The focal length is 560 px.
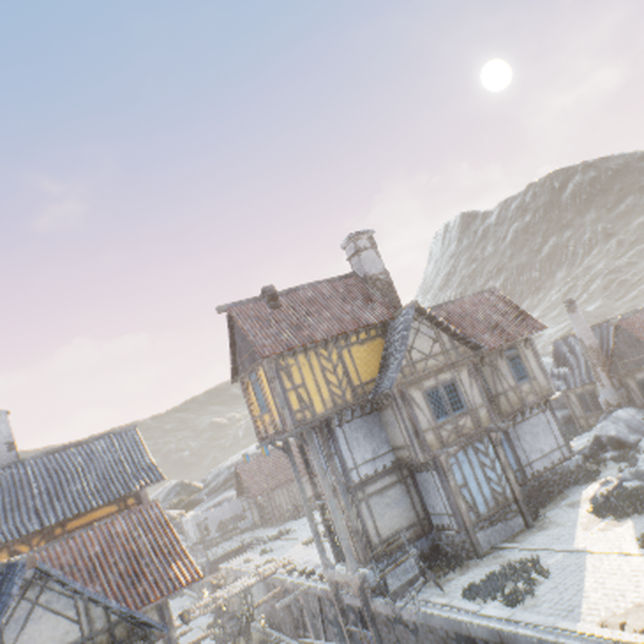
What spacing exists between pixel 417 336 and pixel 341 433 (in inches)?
203

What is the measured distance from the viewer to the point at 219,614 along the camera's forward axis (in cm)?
4129

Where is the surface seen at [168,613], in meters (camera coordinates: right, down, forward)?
(-5.14, 9.86, 21.28)

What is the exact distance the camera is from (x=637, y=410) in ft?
101

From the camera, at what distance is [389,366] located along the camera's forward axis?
2425cm

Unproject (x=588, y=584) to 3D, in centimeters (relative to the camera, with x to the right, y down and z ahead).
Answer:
(758, 731, 1636)

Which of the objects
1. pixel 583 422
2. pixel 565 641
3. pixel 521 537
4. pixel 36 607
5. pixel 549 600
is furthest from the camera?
pixel 583 422

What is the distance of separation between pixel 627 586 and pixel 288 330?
1475cm

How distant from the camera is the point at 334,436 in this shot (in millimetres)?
24100

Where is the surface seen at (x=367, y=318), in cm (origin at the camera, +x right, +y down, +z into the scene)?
(218, -24, 2553)

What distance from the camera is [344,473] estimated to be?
2385cm

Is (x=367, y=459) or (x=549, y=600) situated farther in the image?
(x=367, y=459)

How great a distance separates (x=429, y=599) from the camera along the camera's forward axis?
65.5ft

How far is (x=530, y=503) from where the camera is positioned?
24.9 m

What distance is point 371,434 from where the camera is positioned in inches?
977

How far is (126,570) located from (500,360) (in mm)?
17371

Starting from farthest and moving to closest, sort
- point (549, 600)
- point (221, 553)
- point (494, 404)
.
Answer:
point (221, 553), point (494, 404), point (549, 600)

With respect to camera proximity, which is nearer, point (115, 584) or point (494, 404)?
point (115, 584)

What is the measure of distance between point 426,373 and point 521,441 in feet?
21.3

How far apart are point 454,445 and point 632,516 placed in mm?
6665

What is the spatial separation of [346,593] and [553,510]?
30.2ft

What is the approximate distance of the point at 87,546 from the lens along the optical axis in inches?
864
